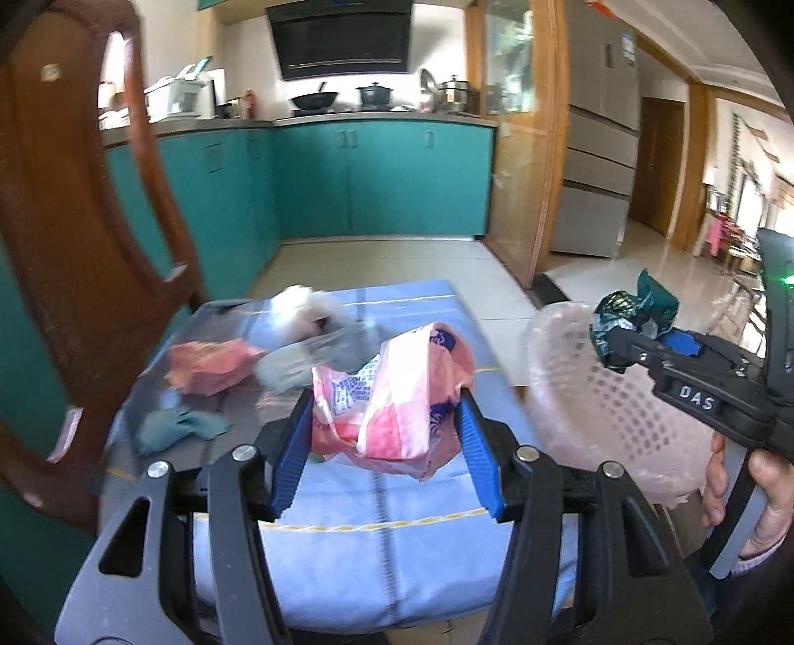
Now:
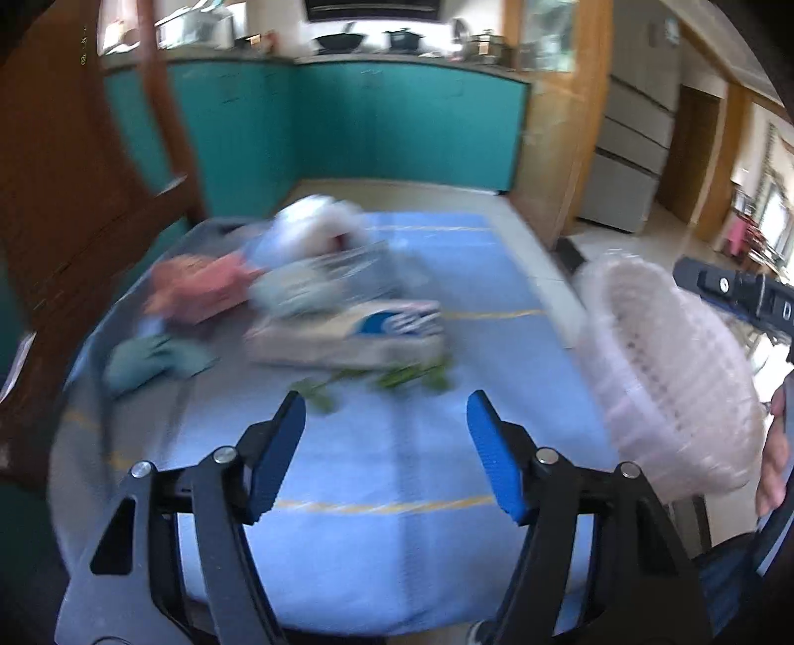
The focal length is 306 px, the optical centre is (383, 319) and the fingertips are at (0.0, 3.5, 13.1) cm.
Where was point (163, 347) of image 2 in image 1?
[186, 416]
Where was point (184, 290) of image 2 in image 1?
[199, 370]
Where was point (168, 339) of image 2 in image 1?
[189, 410]
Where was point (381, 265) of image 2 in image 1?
[359, 342]
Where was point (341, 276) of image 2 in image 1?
[327, 355]
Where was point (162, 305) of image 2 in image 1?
[181, 382]
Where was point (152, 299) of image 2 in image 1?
[169, 376]
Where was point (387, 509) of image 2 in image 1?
[369, 527]
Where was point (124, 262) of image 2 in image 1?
[144, 345]
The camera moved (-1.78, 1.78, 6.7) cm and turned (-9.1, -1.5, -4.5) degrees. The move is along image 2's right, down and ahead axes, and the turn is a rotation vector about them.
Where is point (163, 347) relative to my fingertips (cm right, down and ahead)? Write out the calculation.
Same point in image 1: (186, 416)
Lens distortion: noticeable, but triangulation still works here
Corrected for the turn = (186, 416) rotated by (9.1, 1.5, 4.5) degrees = (198, 349)
Disparity in x = 198 - 163 = 35 px
Pixels from centre = 198 - 383 = -185 px
Depth = (focal length * move right - pixels from centre * move ahead) / disparity = (306 * (-1.78) - (-185) * 6.7) / 35 = (-544.68 - (-1239.5)) / 35 = 694.82 / 35 = 19.9 cm
Right of the camera ~ -17.8 cm
Down from the camera ~ 2.2 cm
From the fingertips = (right, down, depth) - fingertips = (-17.8, 2.2, 19.9) - (0.0, 3.5, 13.1) = (-17.8, -1.3, 6.8) cm
Between the fingers? no
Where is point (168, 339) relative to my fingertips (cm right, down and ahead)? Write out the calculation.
Same point in image 1: (189, 410)
Lens distortion: noticeable, but triangulation still works here
Corrected for the turn = (189, 410) rotated by (9.1, 1.5, 4.5) degrees = (201, 344)
Disparity in x = 201 - 168 = 33 px
Pixels from centre = 201 - 383 = -182 px
Depth = (focal length * move right - pixels from centre * move ahead) / disparity = (306 * (-1.78) - (-182) * 6.7) / 33 = (-544.68 - (-1219.4)) / 33 = 674.72 / 33 = 20.4 cm
Right of the camera ~ -17.6 cm
Down from the camera ~ 1.6 cm
From the fingertips = (right, down, depth) - fingertips = (-17.6, 1.6, 20.4) - (0.0, 3.5, 13.1) = (-17.6, -1.9, 7.3) cm
Between the fingers? no
